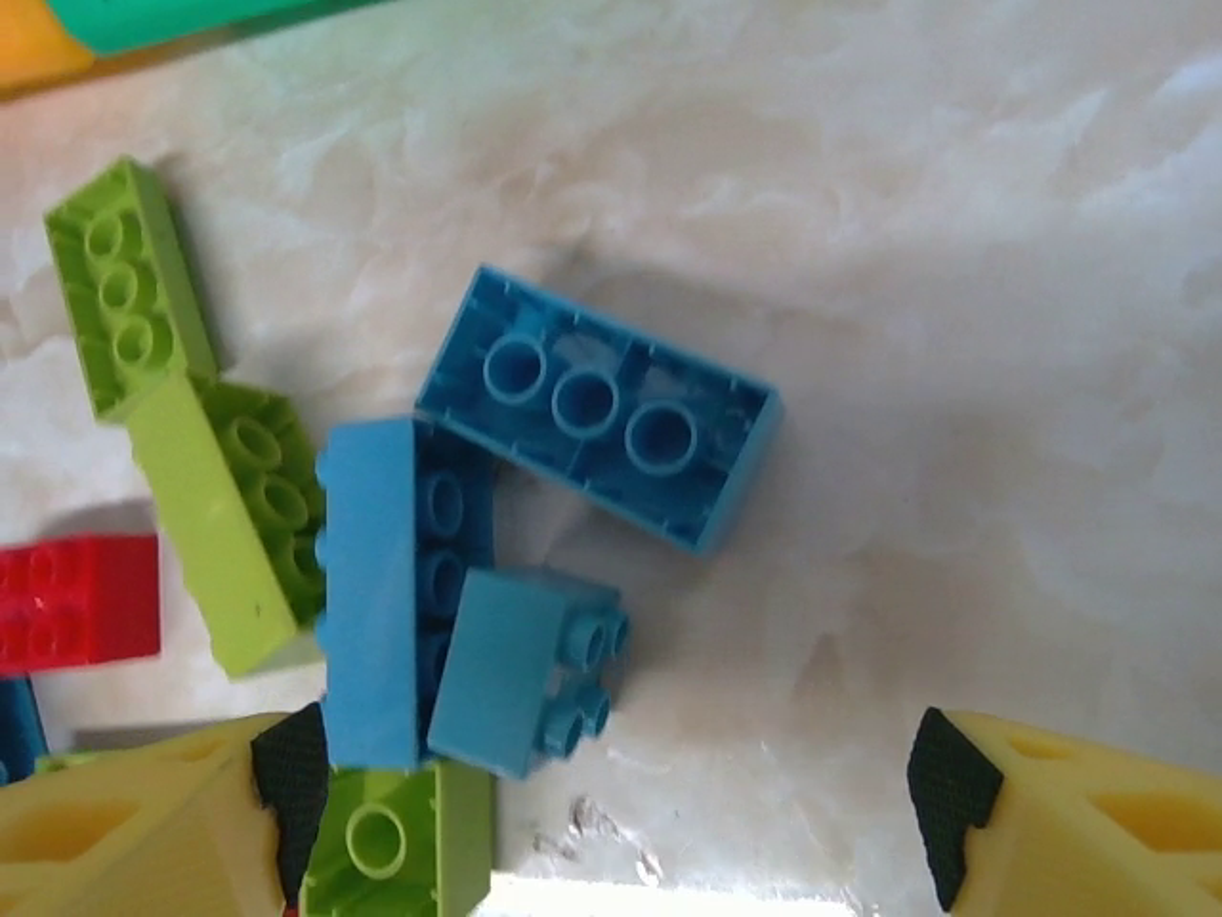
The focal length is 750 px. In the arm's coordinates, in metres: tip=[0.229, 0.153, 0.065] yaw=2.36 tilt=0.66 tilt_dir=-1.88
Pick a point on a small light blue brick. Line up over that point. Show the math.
Small light blue brick: pixel (526, 669)
Where the gripper would land: (710, 681)
Gap right in the image ≈ -0.025 m
Gap up in the image ≈ 0.005 m
Image right, in the arm's axes = (cos(yaw), sin(yaw)) = (cos(2.36), sin(2.36)) = (-0.710, 0.704)
Image up, in the arm's axes = (-sin(yaw), cos(yaw)) = (-0.704, -0.710)
Move = gap right · image right + gap up · image up = -0.025 · (-0.710, 0.704) + 0.005 · (-0.704, -0.710) = (0.014, -0.021) m
Target = tip + move = (0.229, 0.153) + (0.014, -0.021) = (0.243, 0.132) m
Distance to move = √(0.014² + (-0.021)²) = 0.025 m
Lined up to begin with (within 0.02 m)? 0.025 ≥ 0.02, so no
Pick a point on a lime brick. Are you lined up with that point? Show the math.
Lime brick: pixel (392, 841)
Where the gripper would land: (710, 681)
Gap right in the image ≈ -0.059 m
Gap up in the image ≈ -0.030 m
Image right, in the arm's axes = (cos(yaw), sin(yaw)) = (cos(2.36), sin(2.36)) = (-0.710, 0.704)
Image up, in the arm's axes = (-sin(yaw), cos(yaw)) = (-0.704, -0.710)
Move = gap right · image right + gap up · image up = -0.059 · (-0.710, 0.704) + (-0.030) · (-0.704, -0.710) = (0.063, -0.020) m
Target = tip + move = (0.229, 0.153) + (0.063, -0.020) = (0.292, 0.133) m
Distance to move = √(0.063² + (-0.020)²) = 0.066 m
Lined up (within 0.02 m)? 0.066 ≥ 0.02, so no
